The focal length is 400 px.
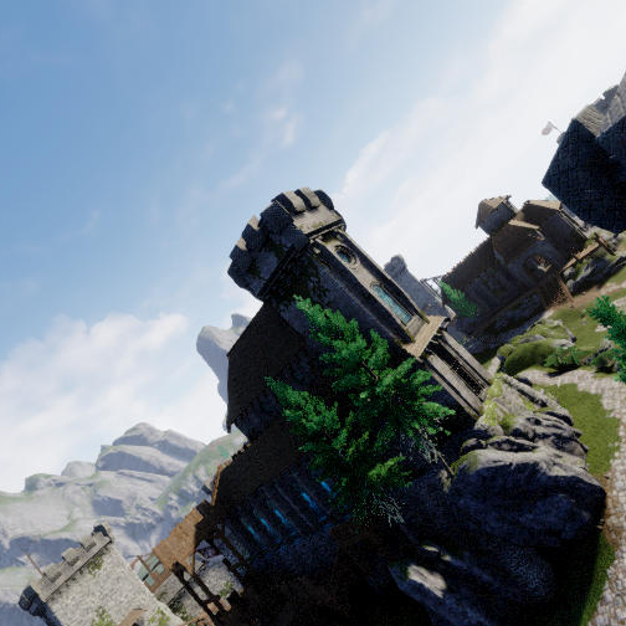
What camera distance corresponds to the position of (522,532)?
21516 mm

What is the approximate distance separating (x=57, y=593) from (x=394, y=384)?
61165 mm

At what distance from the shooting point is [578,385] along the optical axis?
102 feet

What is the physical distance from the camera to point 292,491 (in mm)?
34178

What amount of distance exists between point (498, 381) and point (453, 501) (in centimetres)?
1105

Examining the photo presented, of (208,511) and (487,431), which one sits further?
(208,511)

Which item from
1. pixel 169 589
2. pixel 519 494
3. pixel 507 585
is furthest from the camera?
pixel 169 589

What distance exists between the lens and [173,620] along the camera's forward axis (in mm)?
59133

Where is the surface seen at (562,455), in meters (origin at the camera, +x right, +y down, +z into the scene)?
(14.65, 8.34, 23.65)

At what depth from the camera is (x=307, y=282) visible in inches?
1136

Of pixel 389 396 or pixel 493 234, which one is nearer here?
pixel 389 396

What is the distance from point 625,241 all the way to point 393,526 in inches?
1895

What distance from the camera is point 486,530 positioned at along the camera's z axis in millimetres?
22020

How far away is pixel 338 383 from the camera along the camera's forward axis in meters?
22.6

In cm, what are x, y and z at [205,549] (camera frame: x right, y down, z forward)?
(-981, 2160, 3662)

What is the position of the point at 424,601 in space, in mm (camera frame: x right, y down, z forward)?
(6256, 16212, 22671)

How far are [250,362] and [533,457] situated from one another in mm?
24029

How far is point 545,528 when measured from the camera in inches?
818

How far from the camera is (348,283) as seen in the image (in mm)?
28165

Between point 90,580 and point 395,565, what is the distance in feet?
178

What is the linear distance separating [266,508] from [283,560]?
5506 mm

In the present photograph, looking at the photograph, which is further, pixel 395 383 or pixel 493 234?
pixel 493 234

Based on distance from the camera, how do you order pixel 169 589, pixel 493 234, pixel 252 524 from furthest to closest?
pixel 169 589 > pixel 493 234 > pixel 252 524
